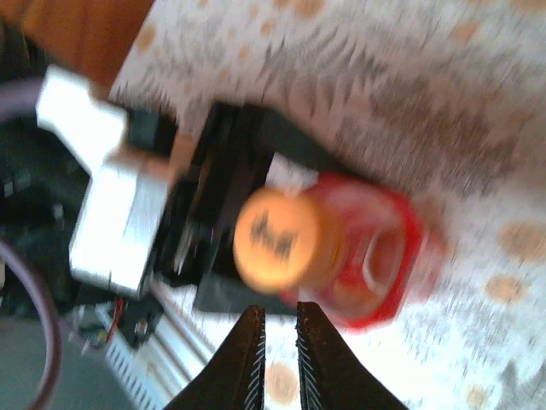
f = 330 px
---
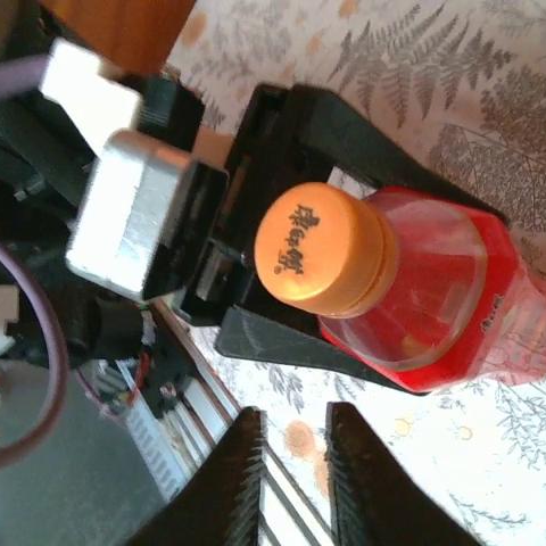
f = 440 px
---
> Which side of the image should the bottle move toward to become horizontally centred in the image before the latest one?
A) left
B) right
A
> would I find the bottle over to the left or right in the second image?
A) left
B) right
B
